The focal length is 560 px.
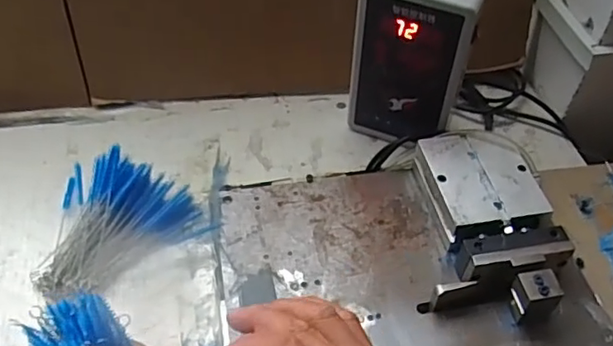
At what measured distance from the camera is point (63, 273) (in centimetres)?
47.8

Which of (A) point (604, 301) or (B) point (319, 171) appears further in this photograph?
(B) point (319, 171)

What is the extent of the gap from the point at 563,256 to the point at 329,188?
226 millimetres

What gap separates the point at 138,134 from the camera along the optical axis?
620mm

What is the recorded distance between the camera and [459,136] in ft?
1.820

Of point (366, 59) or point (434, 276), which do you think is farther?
point (366, 59)

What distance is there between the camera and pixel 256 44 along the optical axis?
0.650 meters

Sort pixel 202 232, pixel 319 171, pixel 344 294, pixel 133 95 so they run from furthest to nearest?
pixel 133 95
pixel 319 171
pixel 202 232
pixel 344 294

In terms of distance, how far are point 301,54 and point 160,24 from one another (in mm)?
156

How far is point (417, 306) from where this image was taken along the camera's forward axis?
464 millimetres

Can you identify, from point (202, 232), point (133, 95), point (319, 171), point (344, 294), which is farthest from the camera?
point (133, 95)

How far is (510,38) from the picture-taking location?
2.243 ft

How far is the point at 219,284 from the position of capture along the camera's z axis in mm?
484

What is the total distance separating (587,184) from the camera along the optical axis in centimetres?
57.1

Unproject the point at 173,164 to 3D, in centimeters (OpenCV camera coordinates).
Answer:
(-13.5, -0.9, 58.9)

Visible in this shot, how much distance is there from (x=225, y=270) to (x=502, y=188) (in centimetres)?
26.1

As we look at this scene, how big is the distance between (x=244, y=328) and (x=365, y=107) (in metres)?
0.316

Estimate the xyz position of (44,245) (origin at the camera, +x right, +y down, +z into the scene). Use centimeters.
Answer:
(-22.9, 6.4, 51.6)

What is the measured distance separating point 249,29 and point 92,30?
164mm

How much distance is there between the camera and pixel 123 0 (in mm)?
619

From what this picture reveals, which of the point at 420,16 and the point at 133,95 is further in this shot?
the point at 133,95

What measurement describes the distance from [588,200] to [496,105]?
0.531 feet

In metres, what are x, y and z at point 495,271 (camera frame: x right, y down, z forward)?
(0.161, 0.084, 0.462)
